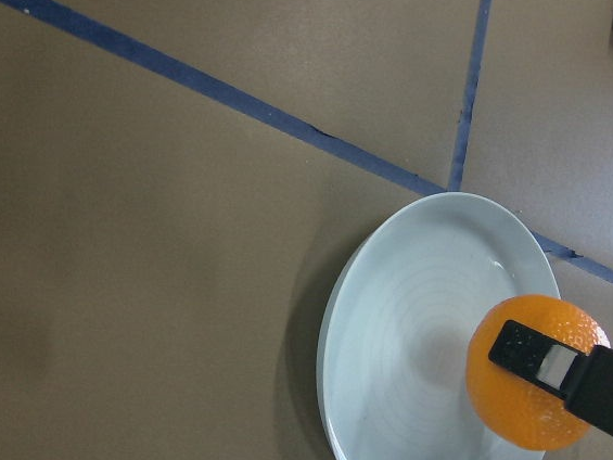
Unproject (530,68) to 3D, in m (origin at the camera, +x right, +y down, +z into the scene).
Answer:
(0.156, -0.112, 0.354)

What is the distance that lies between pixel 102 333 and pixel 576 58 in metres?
0.381

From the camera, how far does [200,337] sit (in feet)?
0.732

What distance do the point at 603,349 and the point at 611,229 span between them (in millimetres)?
226

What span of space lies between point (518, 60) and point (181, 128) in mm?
246

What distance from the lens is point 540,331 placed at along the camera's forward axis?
25.0 centimetres

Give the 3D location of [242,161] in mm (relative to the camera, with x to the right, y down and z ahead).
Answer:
(-30, -32, 238)

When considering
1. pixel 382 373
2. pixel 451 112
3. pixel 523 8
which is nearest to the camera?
pixel 382 373

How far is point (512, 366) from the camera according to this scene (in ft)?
0.779

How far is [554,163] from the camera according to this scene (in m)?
0.364

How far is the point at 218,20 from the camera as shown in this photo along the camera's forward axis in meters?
0.236

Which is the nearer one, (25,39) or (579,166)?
(25,39)

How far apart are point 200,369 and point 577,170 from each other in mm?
314

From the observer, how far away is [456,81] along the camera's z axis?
1.035 feet

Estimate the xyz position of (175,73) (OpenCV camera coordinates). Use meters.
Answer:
(-0.058, -0.069, 0.223)

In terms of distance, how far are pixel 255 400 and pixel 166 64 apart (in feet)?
0.516

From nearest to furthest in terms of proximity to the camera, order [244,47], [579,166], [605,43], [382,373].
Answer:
[244,47]
[382,373]
[579,166]
[605,43]

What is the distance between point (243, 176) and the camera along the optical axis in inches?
9.36

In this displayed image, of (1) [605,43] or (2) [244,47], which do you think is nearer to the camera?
(2) [244,47]

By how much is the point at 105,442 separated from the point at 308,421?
0.095 m

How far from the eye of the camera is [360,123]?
275 millimetres

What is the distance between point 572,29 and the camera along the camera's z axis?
0.383m

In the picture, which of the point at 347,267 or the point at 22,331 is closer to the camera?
the point at 22,331
